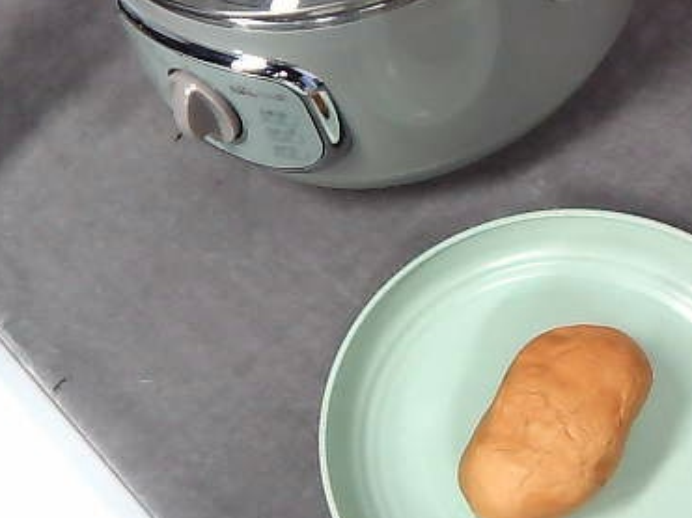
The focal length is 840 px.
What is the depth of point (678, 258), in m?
0.361
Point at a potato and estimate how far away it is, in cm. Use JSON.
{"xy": [547, 442], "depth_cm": 31.6}
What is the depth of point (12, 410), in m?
0.456
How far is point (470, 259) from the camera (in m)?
0.391
